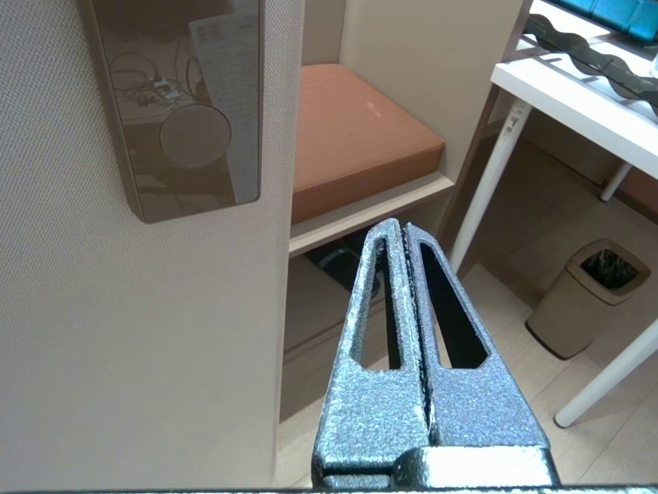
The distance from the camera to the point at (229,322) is 38 centimeters.
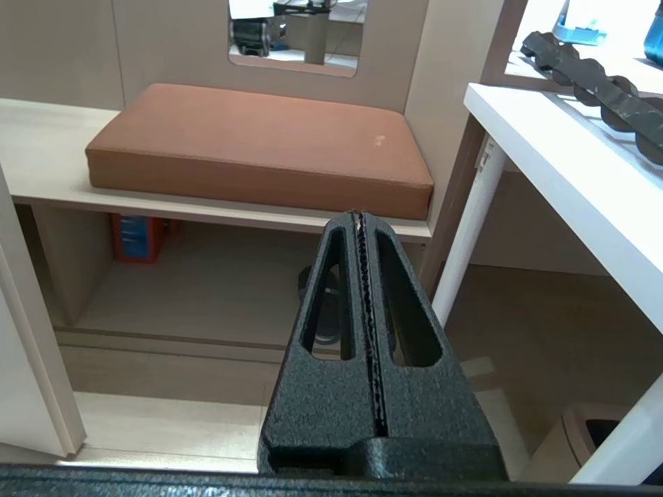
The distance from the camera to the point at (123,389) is 98 centimeters.
